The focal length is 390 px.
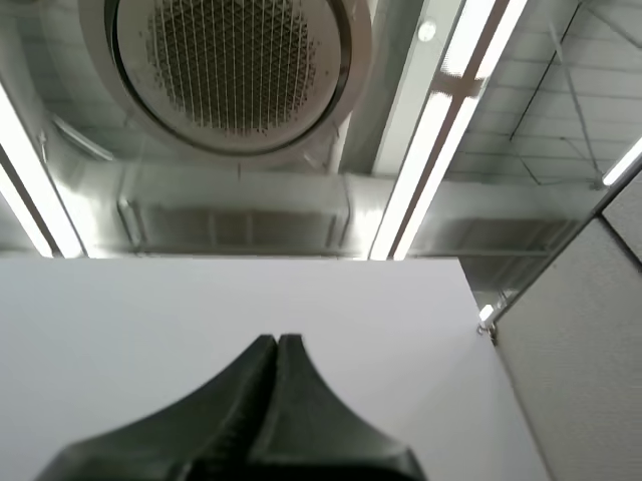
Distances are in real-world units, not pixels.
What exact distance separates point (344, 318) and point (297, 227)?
1.589 m

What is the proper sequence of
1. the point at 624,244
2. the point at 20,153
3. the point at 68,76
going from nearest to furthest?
the point at 624,244, the point at 20,153, the point at 68,76

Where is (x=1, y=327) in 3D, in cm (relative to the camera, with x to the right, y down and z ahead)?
(-50.3, 12.9, 60.1)

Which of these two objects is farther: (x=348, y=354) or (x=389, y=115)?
(x=389, y=115)

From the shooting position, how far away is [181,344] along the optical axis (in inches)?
23.95

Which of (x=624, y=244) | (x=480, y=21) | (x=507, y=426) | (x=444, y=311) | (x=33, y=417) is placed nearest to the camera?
(x=624, y=244)

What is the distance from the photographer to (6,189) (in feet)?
5.247

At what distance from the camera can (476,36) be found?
4.691 feet

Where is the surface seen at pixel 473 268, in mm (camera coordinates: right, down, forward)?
(1005, 158, 2593)

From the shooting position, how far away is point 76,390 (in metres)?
0.544

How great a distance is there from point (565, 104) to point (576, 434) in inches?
85.51

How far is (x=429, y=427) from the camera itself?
1.855 ft

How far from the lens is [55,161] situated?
73.81 inches

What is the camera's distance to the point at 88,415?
20.55 inches

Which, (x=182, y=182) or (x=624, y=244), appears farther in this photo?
(x=182, y=182)

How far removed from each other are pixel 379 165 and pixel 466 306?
1.587 m

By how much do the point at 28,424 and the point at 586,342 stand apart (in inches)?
28.78

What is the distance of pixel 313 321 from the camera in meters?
0.663

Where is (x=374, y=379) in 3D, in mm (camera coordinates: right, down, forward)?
(80, 210, 605)

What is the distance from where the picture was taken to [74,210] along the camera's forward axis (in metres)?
2.004

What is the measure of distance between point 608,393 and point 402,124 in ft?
5.629

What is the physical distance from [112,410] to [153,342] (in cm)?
11.0

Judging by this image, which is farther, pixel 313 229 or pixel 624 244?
pixel 313 229
